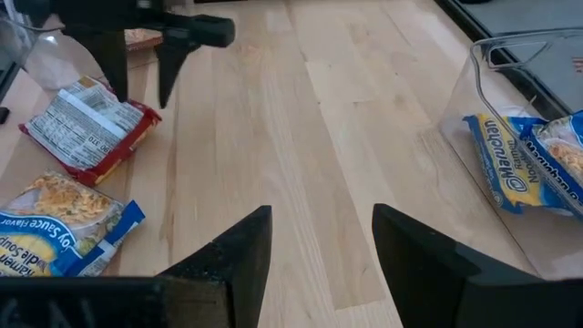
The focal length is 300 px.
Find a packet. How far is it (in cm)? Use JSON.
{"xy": [89, 128], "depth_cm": 31.4}
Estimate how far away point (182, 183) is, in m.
0.319
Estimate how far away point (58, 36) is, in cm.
35.3
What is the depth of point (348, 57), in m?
0.458
